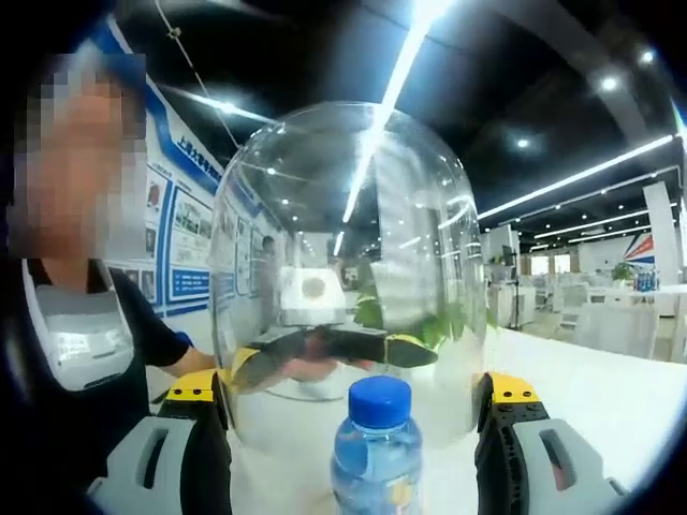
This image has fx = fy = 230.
Operator: How far from the camera would you say the surface at (494, 271) is? No need to be exact. Write numbers in words.
Robot: Three hundred sixty-seven centimetres.
Operator: Is the camera closer to the surface at (513, 178) than to the surface at (525, 294)?
Robot: Yes.
Operator: Is the surface at (160, 274) more in the foreground than the surface at (434, 115)?
Robot: Yes.
Operator: Give me the range from the camera to the surface at (213, 150). No need to be exact. Write numbers in words.
Robot: Two hundred fifteen centimetres.
